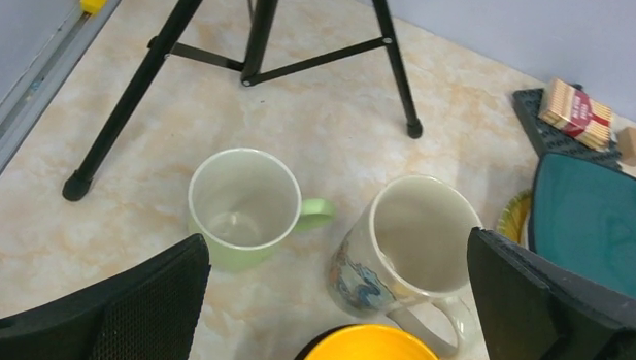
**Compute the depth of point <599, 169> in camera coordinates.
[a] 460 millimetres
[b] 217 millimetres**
[a]

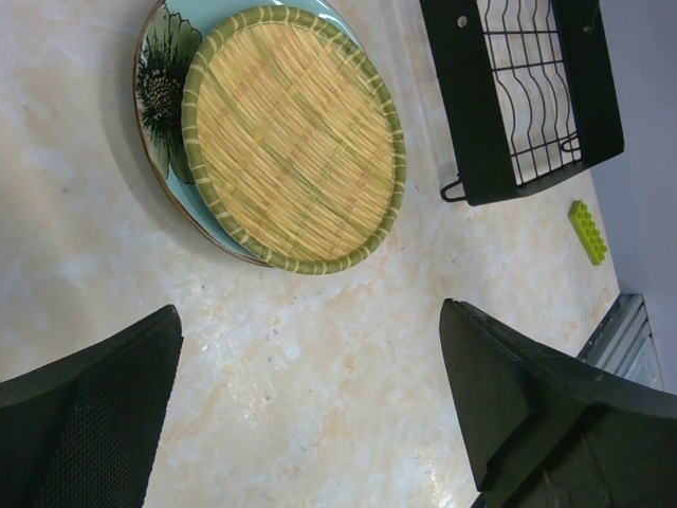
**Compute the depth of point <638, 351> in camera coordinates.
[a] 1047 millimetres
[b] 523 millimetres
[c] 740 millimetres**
[c]

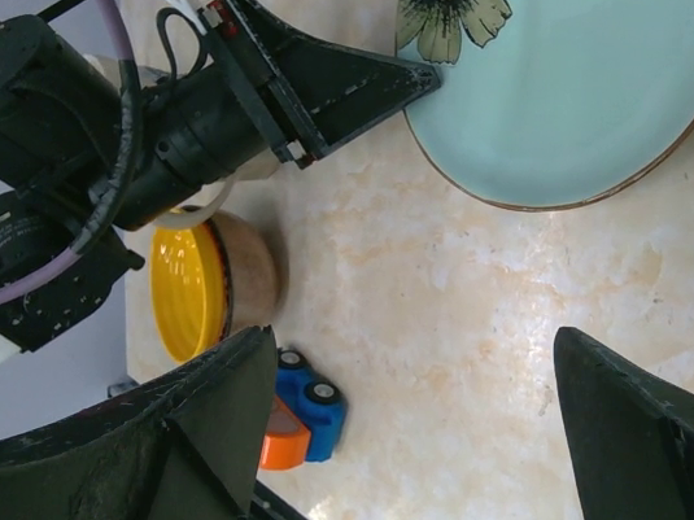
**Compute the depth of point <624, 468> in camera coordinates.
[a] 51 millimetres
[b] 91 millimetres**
[b]

